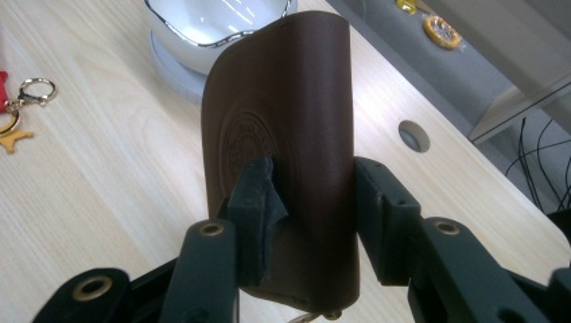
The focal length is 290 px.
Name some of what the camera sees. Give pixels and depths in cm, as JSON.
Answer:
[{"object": "brown leather key case", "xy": [283, 135], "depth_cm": 9.2}]

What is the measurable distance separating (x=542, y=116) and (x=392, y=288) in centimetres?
231.1

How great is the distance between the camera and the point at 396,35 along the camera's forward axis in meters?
1.840

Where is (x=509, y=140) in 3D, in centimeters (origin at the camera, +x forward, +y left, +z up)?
(164.3, -127.2, 11.8)

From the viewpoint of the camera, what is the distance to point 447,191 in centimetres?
34.8

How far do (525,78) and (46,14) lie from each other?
1.658 metres

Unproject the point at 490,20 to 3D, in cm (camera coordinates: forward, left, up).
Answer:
(127.8, -90.7, 62.0)

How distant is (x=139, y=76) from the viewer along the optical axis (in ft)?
0.913

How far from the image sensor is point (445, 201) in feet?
1.114

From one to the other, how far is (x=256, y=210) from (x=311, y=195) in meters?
0.022

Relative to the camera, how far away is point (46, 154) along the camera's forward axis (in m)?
0.219

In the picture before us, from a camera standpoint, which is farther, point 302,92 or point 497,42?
point 497,42

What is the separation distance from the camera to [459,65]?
76.65 inches

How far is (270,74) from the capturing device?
0.094m

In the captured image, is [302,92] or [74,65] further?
[74,65]

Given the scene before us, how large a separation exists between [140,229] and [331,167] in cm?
18.3

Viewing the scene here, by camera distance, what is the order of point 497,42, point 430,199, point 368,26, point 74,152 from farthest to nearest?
point 368,26 > point 497,42 > point 430,199 > point 74,152

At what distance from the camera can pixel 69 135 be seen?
0.231 m
